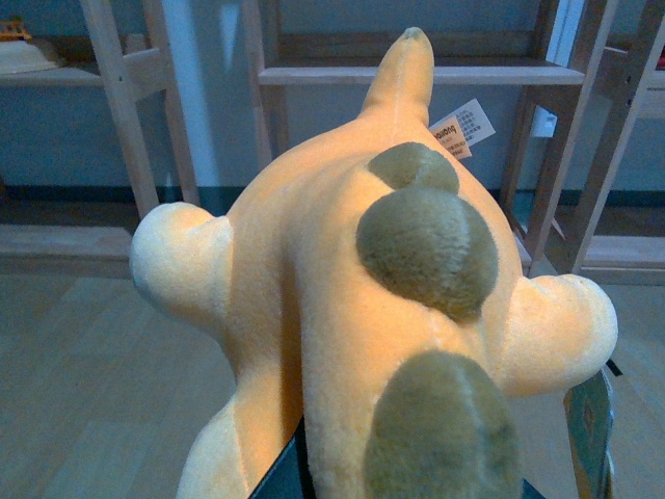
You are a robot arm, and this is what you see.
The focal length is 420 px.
Comparing pixel 60,434 with the orange-yellow plush toy at 343,281, the object at greater depth is pixel 60,434.
The range from the camera to pixel 375,268 is sixty-seven millimetres.
From where the picture was taken, pixel 271,435 is about one hundred ten millimetres away.
Comparing pixel 101,58 with pixel 369,269, the nearer to the camera is pixel 369,269.
The camera is separated from pixel 69,79 by eight hundred eighty-two millimetres.
From the look of it, pixel 165,86 is one thousand fifty-five millimetres from the camera.
